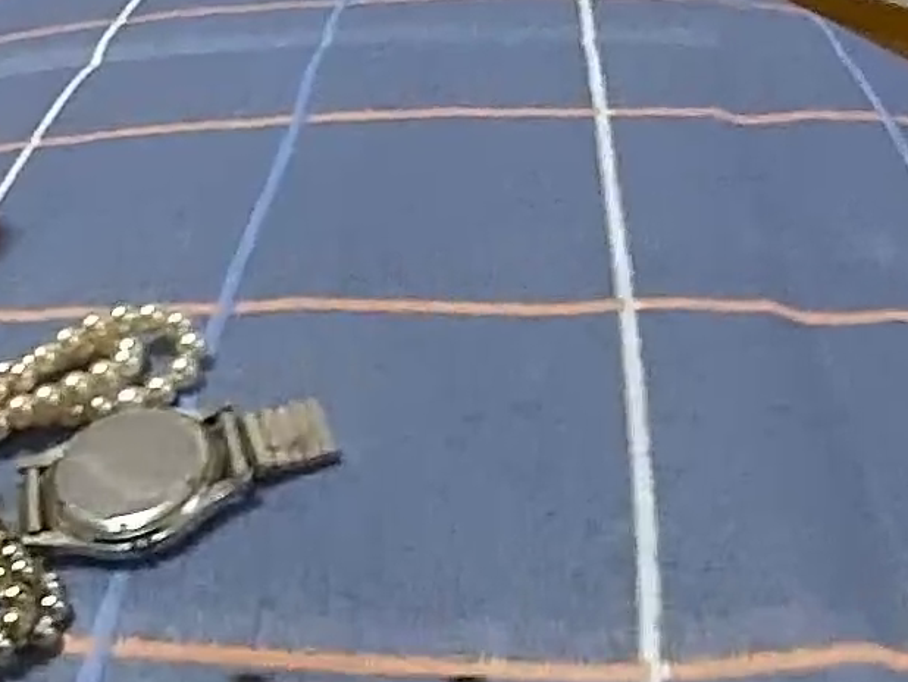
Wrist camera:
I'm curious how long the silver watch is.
6.0 cm
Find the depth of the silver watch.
16.5 cm
